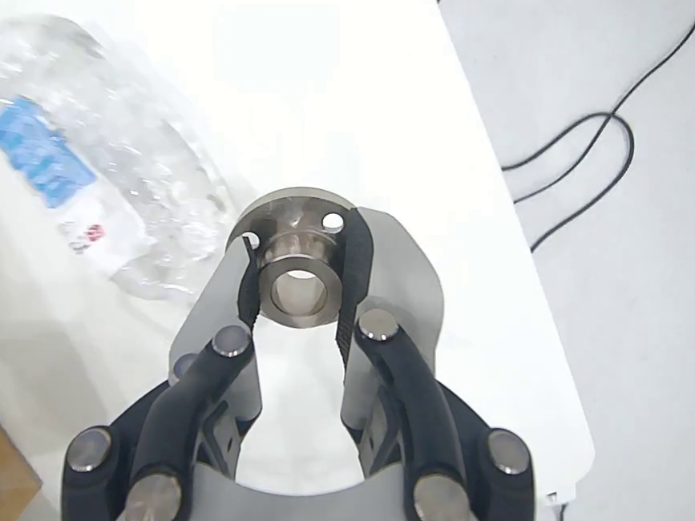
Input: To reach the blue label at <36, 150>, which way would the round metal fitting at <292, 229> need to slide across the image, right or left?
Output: left
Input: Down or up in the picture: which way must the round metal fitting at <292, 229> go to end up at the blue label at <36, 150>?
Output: up
